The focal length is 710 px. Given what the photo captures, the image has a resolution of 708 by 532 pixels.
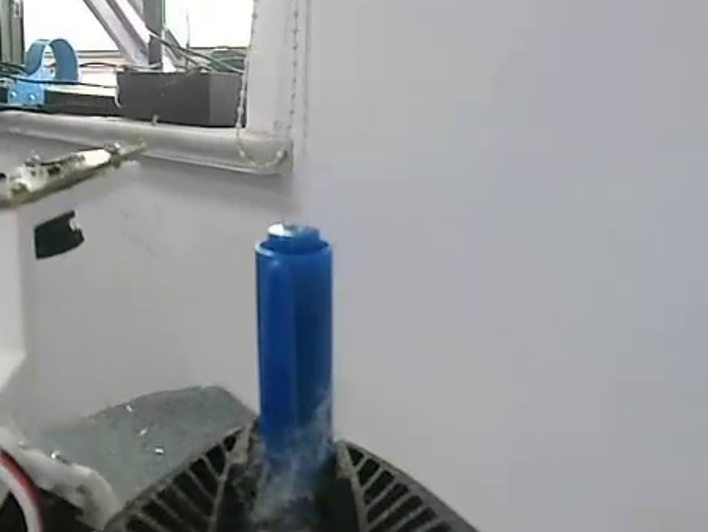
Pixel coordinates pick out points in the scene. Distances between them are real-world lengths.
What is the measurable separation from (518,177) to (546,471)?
20.9 centimetres

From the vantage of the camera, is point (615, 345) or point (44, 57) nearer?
point (615, 345)

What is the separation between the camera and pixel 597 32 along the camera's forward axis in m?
0.439

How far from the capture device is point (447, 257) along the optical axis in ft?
1.754

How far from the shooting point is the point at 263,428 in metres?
0.118

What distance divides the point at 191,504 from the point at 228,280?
2.077ft

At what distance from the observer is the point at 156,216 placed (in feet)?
2.600

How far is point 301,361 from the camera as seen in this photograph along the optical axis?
4.47 inches

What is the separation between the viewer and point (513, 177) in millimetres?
488

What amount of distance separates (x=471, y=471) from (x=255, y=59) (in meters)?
0.400

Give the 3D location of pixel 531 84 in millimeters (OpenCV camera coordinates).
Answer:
(115, -118, 471)

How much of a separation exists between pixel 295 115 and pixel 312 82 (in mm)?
34

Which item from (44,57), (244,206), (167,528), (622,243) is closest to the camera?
(167,528)

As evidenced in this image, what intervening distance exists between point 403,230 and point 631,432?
221mm

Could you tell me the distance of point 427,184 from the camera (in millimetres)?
539

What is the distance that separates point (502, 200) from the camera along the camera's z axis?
49.6 centimetres

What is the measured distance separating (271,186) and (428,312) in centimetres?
20.3

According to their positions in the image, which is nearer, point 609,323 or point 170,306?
point 609,323

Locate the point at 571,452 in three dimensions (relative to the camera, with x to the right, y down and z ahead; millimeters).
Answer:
(150, 128, 485)

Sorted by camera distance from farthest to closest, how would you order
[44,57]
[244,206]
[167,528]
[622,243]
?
[44,57] → [244,206] → [622,243] → [167,528]

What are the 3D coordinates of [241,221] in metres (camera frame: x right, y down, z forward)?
(-0.110, -0.044, 0.695)

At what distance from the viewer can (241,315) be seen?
28.35 inches
